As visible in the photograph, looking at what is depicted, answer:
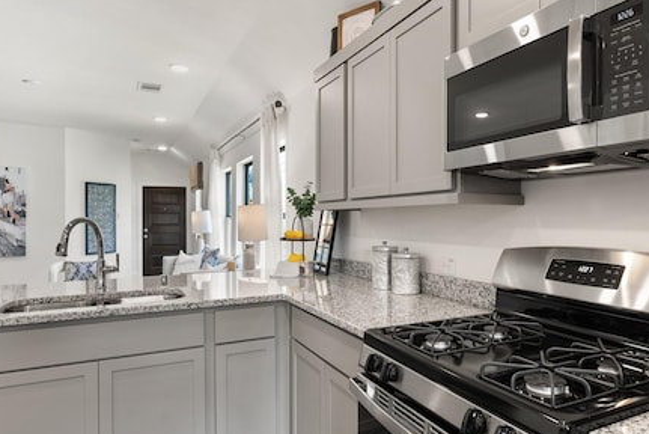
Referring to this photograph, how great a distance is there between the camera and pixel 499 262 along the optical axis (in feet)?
5.58

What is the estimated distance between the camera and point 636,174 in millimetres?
1300

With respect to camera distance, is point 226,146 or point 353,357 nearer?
point 353,357

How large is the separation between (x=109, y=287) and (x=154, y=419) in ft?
2.63

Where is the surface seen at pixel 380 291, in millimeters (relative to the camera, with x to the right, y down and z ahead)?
(285, 373, 2329)

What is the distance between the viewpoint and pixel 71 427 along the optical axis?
204 cm

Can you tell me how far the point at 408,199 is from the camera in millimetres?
1921

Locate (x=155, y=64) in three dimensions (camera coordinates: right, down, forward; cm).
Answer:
(-143, -132, 423)

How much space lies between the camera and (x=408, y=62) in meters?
1.89

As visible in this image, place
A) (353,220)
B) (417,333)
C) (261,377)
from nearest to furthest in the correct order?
(417,333), (261,377), (353,220)

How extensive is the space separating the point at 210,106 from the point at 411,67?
423 cm

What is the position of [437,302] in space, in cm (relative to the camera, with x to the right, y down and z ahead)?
(50, 37, 202)

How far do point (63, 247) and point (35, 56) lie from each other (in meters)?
2.55

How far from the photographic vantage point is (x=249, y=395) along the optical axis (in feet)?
7.67

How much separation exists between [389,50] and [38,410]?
2068 mm

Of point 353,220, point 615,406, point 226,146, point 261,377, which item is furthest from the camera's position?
point 226,146

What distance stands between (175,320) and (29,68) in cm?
341

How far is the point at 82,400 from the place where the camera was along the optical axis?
2052mm

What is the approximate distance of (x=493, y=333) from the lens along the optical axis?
1364 mm

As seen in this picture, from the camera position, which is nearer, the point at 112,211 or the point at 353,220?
the point at 353,220

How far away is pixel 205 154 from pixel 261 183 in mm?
3642

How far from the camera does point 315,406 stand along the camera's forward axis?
207cm

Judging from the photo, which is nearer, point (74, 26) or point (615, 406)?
point (615, 406)
